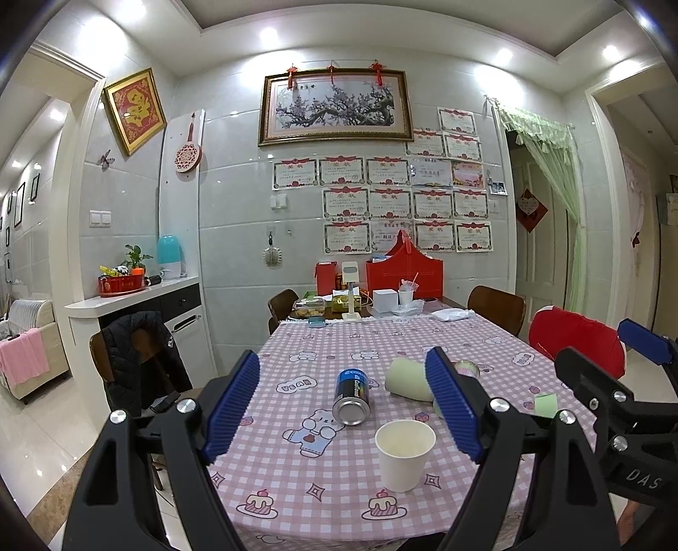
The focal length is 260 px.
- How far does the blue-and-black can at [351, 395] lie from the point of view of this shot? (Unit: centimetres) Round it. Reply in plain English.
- From the viewpoint of this photo, the blue-and-black can at [351, 395] is 42 cm away.
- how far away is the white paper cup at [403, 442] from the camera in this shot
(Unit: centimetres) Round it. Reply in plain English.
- The white paper cup at [403, 442] has a depth from the camera of 30 cm.
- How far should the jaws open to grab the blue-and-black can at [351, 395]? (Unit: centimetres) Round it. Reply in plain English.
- The true width of the blue-and-black can at [351, 395] is 6 cm.
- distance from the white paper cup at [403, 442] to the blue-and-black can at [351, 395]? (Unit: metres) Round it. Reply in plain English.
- In the real scene, the white paper cup at [403, 442] and the blue-and-black can at [351, 395] are separated by 0.14 m, point to point.
